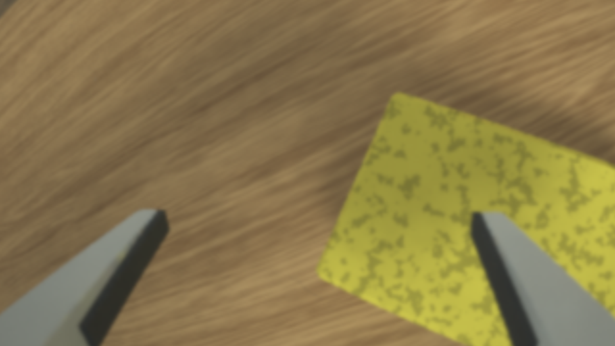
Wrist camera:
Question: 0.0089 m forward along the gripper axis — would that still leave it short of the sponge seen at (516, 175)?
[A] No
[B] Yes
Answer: [B]

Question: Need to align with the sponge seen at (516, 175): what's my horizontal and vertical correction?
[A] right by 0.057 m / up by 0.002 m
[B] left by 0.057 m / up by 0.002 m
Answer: [A]

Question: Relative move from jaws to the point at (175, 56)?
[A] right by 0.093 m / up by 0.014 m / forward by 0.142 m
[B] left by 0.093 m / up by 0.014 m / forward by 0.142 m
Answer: [B]

